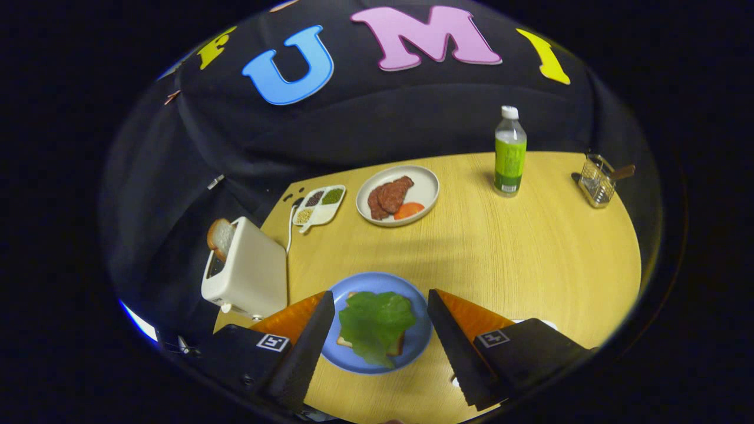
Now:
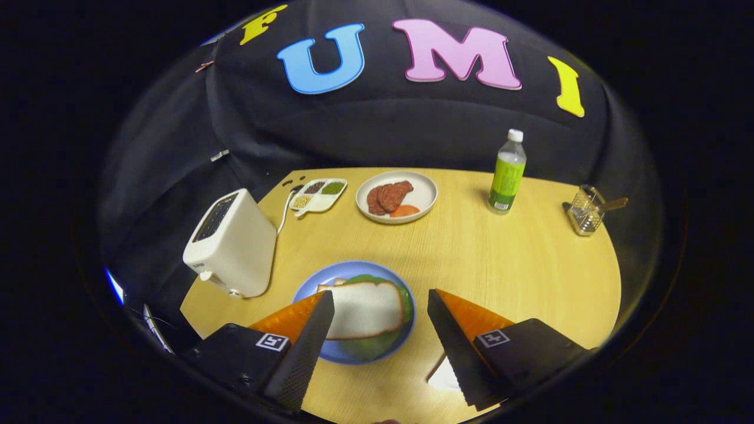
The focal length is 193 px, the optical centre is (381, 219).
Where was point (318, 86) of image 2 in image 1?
[293, 94]
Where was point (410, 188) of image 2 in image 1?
[410, 184]
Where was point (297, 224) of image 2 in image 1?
[303, 241]
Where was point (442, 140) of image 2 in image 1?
[433, 127]
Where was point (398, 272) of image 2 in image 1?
[410, 278]
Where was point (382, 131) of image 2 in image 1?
[369, 128]
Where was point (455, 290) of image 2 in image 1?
[470, 288]
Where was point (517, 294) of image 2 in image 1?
[537, 284]
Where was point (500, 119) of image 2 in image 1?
[488, 95]
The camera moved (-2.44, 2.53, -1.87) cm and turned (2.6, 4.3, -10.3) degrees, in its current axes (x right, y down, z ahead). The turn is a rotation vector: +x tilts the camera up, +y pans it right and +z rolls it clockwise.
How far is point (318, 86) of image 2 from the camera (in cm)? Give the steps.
Match in image 1: (293, 94)
Lens distortion: too large to triangulate
Depth ~ 47.5 cm
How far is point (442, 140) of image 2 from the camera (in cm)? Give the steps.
Match in image 1: (433, 127)
Lens distortion: too large to triangulate
Depth ~ 56.0 cm
